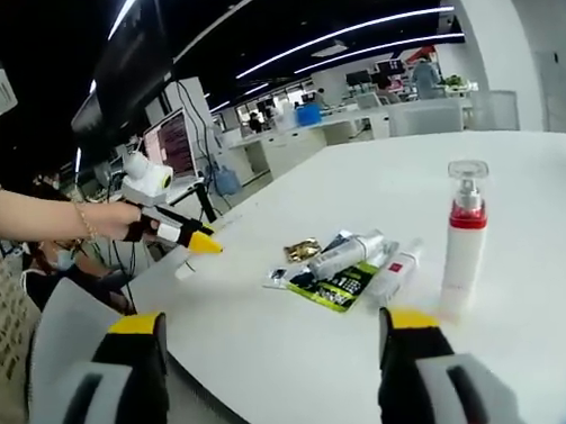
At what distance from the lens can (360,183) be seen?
24.62 inches

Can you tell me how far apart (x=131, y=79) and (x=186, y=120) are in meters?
0.242

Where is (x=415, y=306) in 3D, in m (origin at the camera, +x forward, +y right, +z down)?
(0.233, 0.159, 0.112)

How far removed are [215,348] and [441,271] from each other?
12.58 inches

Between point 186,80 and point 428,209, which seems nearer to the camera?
point 428,209

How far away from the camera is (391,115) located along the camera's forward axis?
3.727 ft

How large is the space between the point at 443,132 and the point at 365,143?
427mm

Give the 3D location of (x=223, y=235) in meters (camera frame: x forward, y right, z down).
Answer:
(0.602, -0.155, 0.062)

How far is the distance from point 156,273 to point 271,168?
283.4cm

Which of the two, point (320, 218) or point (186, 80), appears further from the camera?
point (186, 80)

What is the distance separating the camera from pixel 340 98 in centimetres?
491.8

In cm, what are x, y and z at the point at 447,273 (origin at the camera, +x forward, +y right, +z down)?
(18.4, 16.1, 6.1)

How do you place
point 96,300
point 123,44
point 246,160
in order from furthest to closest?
1. point 246,160
2. point 123,44
3. point 96,300

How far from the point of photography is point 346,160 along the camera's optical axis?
0.892 m

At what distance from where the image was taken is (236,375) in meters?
0.223

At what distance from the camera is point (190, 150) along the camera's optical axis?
654 mm

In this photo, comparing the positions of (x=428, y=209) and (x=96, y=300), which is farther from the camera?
(x=428, y=209)

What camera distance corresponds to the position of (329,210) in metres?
0.541

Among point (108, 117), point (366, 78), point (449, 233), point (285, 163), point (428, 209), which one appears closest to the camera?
point (449, 233)

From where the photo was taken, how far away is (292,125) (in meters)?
2.941

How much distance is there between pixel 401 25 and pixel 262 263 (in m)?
5.689

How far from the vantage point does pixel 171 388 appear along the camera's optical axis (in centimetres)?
20.8

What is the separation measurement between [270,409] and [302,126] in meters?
2.952
